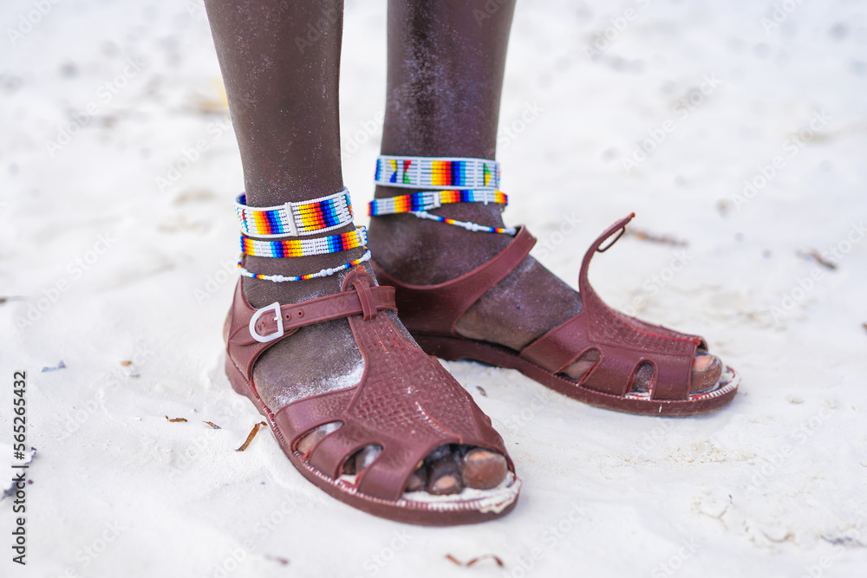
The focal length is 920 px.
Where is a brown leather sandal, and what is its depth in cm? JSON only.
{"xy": [566, 340], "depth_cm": 57.1}
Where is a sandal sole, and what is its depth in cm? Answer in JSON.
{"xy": [571, 386], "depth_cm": 57.3}
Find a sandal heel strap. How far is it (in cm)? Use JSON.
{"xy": [454, 290], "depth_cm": 58.0}
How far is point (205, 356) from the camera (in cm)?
61.1
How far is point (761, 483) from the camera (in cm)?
49.4
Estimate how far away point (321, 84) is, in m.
0.491
